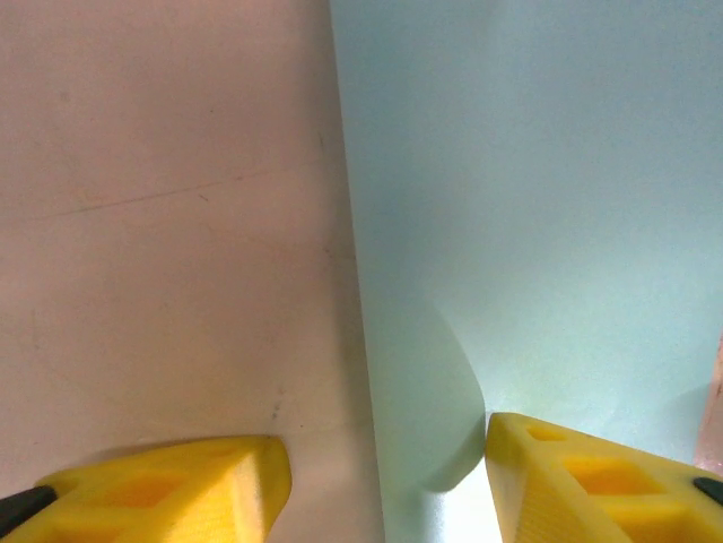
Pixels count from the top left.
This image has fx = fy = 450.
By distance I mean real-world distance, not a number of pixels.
Tell me how far it is between the spot at (199, 393) and the spot at (17, 146). Don't use digits. Answer: forty-eight millimetres
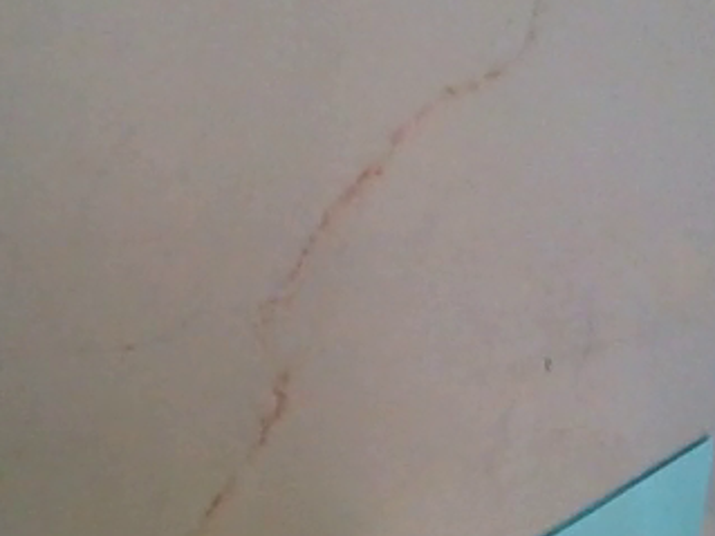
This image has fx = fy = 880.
Tell me how far it is between the spot at (599, 140) and the spot at (124, 276). Don't use digits. Answer: sixty-four millimetres
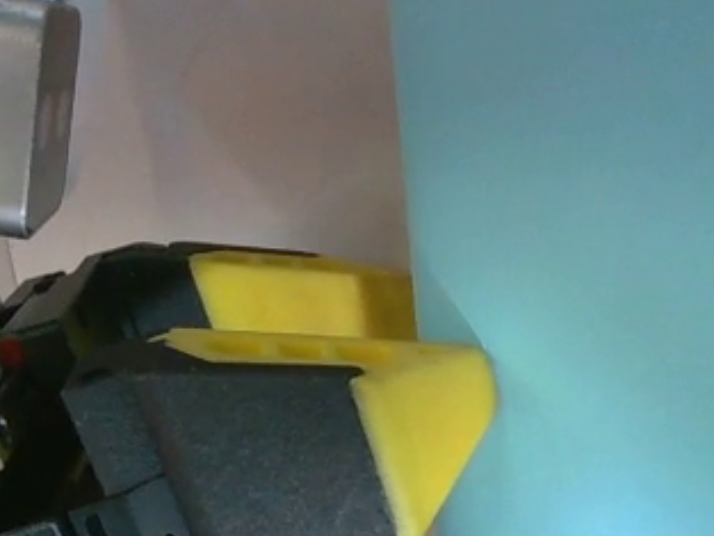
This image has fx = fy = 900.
Tell me how far it is between the spot at (192, 372) and the spot at (578, 439). Don't use digits. Answer: seventy-seven millimetres
